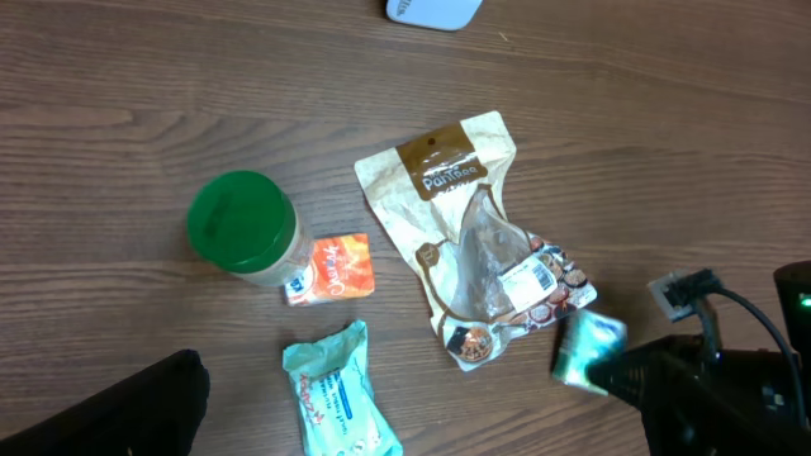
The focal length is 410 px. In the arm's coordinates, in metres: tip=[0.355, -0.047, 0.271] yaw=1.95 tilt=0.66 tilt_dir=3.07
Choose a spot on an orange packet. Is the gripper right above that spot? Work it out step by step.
Orange packet: at (336, 279)
Where the gripper would land: (304, 307)
Error right in the image ~ 0.024 m
Error up in the image ~ 0.023 m
Image right, in the arm's axes = (cos(yaw), sin(yaw)) = (cos(1.95), sin(1.95)) = (-0.370, 0.929)
Image up, in the arm's axes = (-sin(yaw), cos(yaw)) = (-0.929, -0.370)
Move = error right * image right + error up * image up = 0.024 * (-0.370, 0.929) + 0.023 * (-0.929, -0.370) = (-0.030, 0.014) m
Goal = tip + move = (0.355, -0.047) + (-0.030, 0.014) = (0.325, -0.033) m
Distance to move = sqrt((-0.030)**2 + 0.014**2) = 0.033 m
Lined up (within 0.02 m)? 0.033 >= 0.02, so no
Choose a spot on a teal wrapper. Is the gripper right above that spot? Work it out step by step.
Teal wrapper: at (345, 426)
Where the gripper would land: (304, 307)
Error right in the image ~ 0.036 m
Error up in the image ~ -0.096 m
Image right, in the arm's axes = (cos(yaw), sin(yaw)) = (cos(1.95), sin(1.95)) = (-0.370, 0.929)
Image up, in the arm's axes = (-sin(yaw), cos(yaw)) = (-0.929, -0.370)
Move = error right * image right + error up * image up = 0.036 * (-0.370, 0.929) + (-0.096) * (-0.929, -0.370) = (0.076, 0.069) m
Goal = tip + move = (0.355, -0.047) + (0.076, 0.069) = (0.431, 0.022) m
Distance to move = sqrt(0.076**2 + 0.069**2) = 0.103 m
Lined up (within 0.02 m)? 0.103 >= 0.02, so no
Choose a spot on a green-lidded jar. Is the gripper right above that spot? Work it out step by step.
Green-lidded jar: at (249, 234)
Where the gripper would land: (304, 307)
Error right in the image ~ -0.043 m
Error up in the image ~ 0.049 m
Image right, in the arm's axes = (cos(yaw), sin(yaw)) = (cos(1.95), sin(1.95)) = (-0.370, 0.929)
Image up, in the arm's axes = (-sin(yaw), cos(yaw)) = (-0.929, -0.370)
Move = error right * image right + error up * image up = -0.043 * (-0.370, 0.929) + 0.049 * (-0.929, -0.370) = (-0.030, -0.058) m
Goal = tip + move = (0.355, -0.047) + (-0.030, -0.058) = (0.325, -0.105) m
Distance to move = sqrt((-0.030)**2 + (-0.058)**2) = 0.065 m
Lined up (within 0.02 m)? 0.065 >= 0.02, so no
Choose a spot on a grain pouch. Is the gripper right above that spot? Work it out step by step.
Grain pouch: at (504, 284)
Where the gripper would land: (304, 307)
Error right in the image ~ 0.177 m
Error up in the image ~ 0.020 m
Image right, in the arm's axes = (cos(yaw), sin(yaw)) = (cos(1.95), sin(1.95)) = (-0.370, 0.929)
Image up, in the arm's axes = (-sin(yaw), cos(yaw)) = (-0.929, -0.370)
Move = error right * image right + error up * image up = 0.177 * (-0.370, 0.929) + 0.020 * (-0.929, -0.370) = (-0.084, 0.157) m
Goal = tip + move = (0.355, -0.047) + (-0.084, 0.157) = (0.271, 0.110) m
Distance to move = sqrt((-0.084)**2 + 0.157**2) = 0.178 m
Lined up (within 0.02 m)? 0.178 >= 0.02, so no
